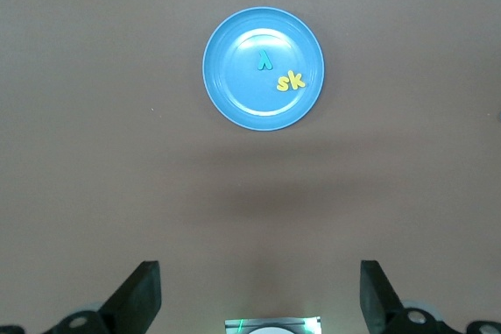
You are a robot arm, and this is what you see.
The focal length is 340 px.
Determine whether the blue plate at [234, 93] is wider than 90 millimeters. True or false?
True.
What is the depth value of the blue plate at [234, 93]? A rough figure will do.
572 millimeters or so.
